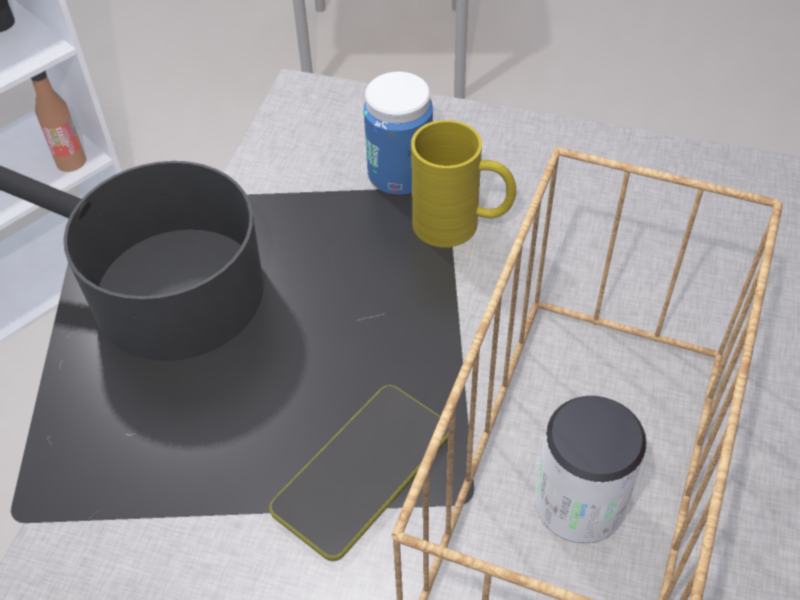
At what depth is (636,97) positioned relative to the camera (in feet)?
8.235

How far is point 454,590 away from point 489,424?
0.144 meters

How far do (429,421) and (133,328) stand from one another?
275 mm

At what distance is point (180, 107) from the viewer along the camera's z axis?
2.525 metres

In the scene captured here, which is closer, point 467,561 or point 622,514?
point 467,561

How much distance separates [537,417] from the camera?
0.874 metres

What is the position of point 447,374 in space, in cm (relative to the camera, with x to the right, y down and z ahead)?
(4.3, 6.8, 90.4)

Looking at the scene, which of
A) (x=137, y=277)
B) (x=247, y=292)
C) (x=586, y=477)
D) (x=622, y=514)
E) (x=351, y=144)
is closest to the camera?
(x=586, y=477)

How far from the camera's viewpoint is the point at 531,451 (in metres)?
0.853

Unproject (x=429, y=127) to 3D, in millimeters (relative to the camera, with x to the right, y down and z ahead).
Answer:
(28, -166, 955)

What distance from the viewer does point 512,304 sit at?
79.4 centimetres

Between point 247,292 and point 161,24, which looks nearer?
point 247,292

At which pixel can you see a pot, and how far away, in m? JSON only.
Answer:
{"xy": [159, 254], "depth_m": 0.998}

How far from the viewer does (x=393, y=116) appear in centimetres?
96.2

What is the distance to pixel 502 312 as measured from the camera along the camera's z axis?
0.948m

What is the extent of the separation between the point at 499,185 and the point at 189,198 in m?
0.323

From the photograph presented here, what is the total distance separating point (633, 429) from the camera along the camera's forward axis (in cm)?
73.7

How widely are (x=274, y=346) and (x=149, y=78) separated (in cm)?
186.4

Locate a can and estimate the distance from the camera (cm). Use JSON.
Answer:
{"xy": [588, 468], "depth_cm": 71.8}
